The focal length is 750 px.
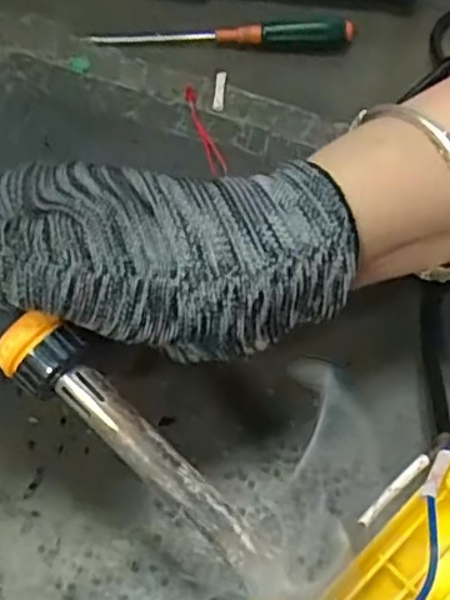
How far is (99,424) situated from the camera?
8.52 inches

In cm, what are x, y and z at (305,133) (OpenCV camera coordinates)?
(4.2, -8.6, 38.8)

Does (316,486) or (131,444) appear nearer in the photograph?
(131,444)

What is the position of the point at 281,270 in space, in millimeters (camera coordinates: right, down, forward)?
(17, -9, 224)

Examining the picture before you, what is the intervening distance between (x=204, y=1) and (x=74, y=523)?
0.323 m

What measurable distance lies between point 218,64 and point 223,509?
281 mm

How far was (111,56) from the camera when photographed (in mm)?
424

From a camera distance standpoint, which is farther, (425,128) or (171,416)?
(171,416)

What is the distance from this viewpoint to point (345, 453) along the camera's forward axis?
288 mm

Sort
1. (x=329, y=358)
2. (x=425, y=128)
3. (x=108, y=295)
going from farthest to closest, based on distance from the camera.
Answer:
(x=329, y=358) → (x=425, y=128) → (x=108, y=295)

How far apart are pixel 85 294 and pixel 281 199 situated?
0.221 ft

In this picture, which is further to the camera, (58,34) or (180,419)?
(58,34)

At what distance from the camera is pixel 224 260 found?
0.709 feet

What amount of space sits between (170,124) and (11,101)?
0.282 feet

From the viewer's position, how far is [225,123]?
390 millimetres

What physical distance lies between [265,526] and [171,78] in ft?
0.822

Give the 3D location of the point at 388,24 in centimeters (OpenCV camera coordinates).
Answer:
(9.6, -16.2, 44.0)

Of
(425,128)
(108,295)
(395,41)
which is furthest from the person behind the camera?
(395,41)

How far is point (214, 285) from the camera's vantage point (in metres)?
0.216

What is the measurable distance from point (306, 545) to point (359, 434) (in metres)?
0.049

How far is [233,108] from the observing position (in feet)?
1.318

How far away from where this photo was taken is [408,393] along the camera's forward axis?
0.303 m

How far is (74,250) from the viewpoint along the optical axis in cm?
20.4
